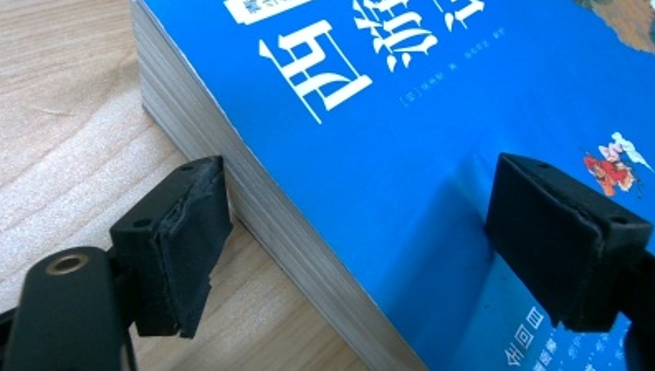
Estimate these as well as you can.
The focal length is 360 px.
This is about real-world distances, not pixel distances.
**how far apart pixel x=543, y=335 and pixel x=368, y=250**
Roughly 5.5 cm in a straight line.

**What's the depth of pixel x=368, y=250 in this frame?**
Approximately 8.5 cm.

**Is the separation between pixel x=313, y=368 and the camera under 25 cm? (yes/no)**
Yes.

